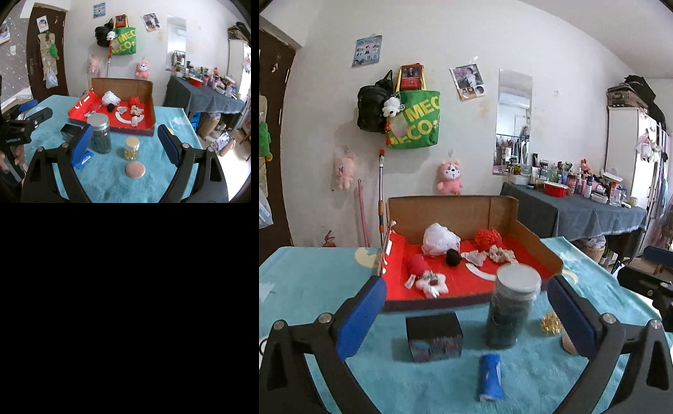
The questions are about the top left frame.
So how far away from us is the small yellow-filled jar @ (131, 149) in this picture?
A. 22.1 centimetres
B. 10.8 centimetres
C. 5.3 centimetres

A. 22.1 centimetres

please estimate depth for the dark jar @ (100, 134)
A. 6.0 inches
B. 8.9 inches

B. 8.9 inches

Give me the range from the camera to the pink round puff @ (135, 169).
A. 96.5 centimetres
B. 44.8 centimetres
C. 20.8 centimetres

C. 20.8 centimetres

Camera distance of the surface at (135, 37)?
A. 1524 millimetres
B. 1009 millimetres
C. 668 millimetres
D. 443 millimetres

B. 1009 millimetres

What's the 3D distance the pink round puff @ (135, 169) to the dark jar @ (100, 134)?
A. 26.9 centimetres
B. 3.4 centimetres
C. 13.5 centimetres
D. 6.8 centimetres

C. 13.5 centimetres

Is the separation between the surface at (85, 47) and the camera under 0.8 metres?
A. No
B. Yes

A. No

